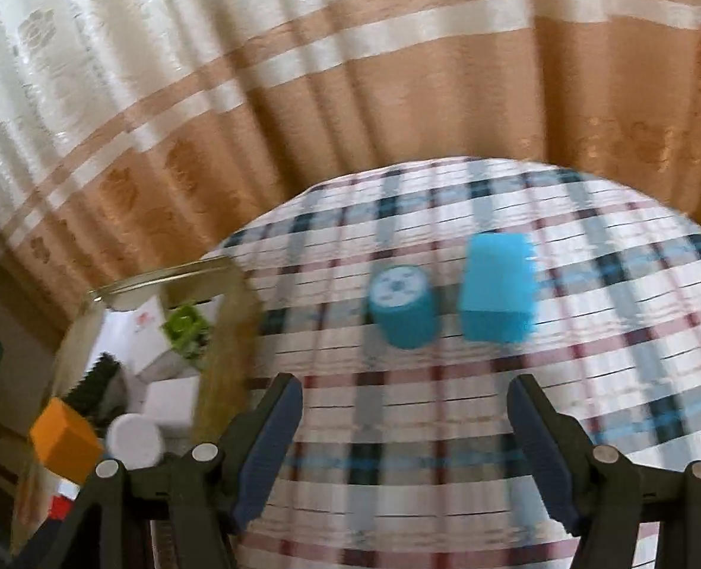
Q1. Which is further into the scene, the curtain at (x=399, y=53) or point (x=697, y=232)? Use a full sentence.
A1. Looking at the curtain at (x=399, y=53) and point (x=697, y=232), the one further back is the curtain at (x=399, y=53).

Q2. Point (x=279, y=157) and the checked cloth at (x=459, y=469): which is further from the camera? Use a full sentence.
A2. Of the pair point (x=279, y=157) and the checked cloth at (x=459, y=469), the one farther out is point (x=279, y=157).

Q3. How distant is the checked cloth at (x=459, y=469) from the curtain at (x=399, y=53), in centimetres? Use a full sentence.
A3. From the curtain at (x=399, y=53) to the checked cloth at (x=459, y=469) it is 34.7 centimetres.

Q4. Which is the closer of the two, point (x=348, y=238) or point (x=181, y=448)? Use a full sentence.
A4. Of point (x=348, y=238) and point (x=181, y=448), the camera is closer to point (x=181, y=448).

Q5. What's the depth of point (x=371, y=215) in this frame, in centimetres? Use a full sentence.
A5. The depth of point (x=371, y=215) is 31.5 centimetres.

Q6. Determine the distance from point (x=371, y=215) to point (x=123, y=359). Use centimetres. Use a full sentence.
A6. distance from point (x=371, y=215) to point (x=123, y=359) is roughly 26.7 centimetres

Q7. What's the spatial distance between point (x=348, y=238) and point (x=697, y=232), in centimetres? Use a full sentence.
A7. The distance separating point (x=348, y=238) and point (x=697, y=232) is roughly 28.5 centimetres.

